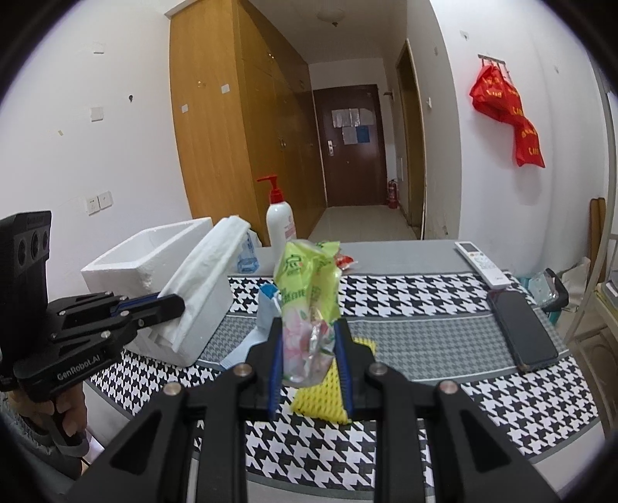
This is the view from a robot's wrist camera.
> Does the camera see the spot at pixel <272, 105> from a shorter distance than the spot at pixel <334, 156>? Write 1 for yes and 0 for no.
1
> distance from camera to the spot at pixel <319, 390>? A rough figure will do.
0.2 m
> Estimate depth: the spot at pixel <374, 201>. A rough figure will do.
3.8 m
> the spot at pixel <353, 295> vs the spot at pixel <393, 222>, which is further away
The spot at pixel <393, 222>
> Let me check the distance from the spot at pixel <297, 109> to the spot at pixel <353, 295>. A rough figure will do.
2.7 m
